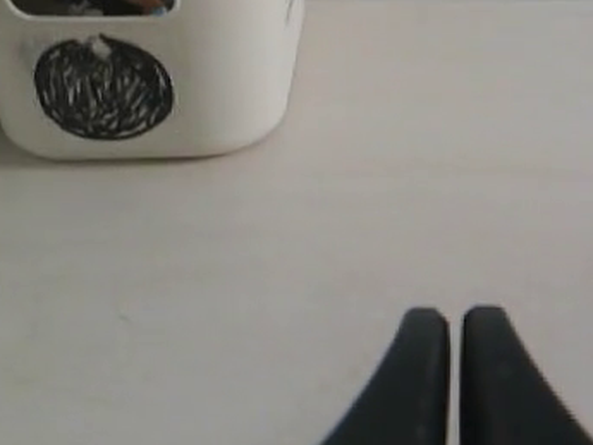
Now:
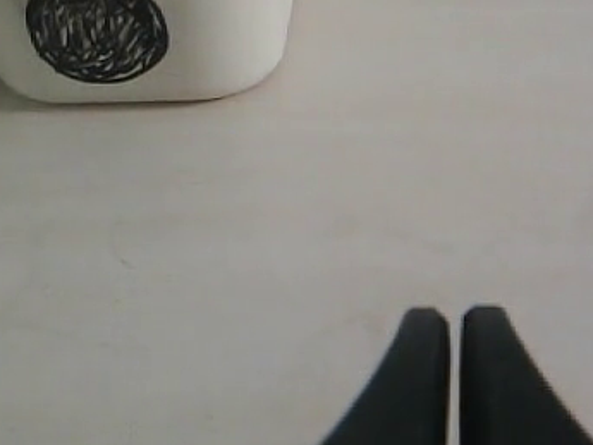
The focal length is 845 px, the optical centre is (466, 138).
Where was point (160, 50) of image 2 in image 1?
[165, 109]
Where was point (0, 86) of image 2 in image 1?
[7, 143]
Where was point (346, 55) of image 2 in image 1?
[346, 114]
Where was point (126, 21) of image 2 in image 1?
[132, 81]
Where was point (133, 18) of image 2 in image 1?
[139, 78]
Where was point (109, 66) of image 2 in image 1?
[114, 124]
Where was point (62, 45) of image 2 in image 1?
[69, 104]
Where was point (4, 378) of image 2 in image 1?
[2, 435]
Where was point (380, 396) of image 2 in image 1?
on the gripper
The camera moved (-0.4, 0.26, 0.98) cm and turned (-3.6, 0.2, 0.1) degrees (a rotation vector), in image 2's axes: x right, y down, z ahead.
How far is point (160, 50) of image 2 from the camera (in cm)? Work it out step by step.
Match in image 1: (165, 109)
Lens distortion: small
Without the rotation = (165, 109) rotated by (3.6, -0.2, -0.1) degrees = (160, 56)
Disparity in y = 56 - 50 = 6 px, too small to triangulate
Depth by eye ≈ 44.4 cm
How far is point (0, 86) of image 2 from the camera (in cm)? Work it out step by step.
Match in image 1: (7, 143)
Lens distortion: too large to triangulate
Depth by eye ≈ 48.5 cm
